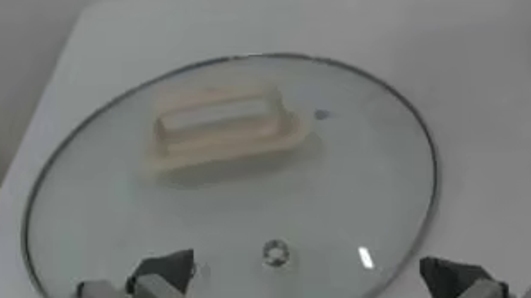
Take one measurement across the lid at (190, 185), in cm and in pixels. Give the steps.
Physical size ~ 28.1 cm
Opposite edges: (30, 189), (438, 181)
Apparent size = sqrt((438 - 30)**2 + (189 - 181)**2) = 408 px
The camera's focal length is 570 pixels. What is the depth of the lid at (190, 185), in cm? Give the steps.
Depth = focal length * physical size / apparent size = 570 * 28.1 / 408 = 39.3 cm
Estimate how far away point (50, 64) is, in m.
0.683
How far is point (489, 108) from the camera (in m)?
0.406
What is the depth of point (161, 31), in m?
0.564
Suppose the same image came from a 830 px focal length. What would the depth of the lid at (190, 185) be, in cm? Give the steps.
Depth = focal length * physical size / apparent size = 830 * 28.1 / 408 = 57.2 cm
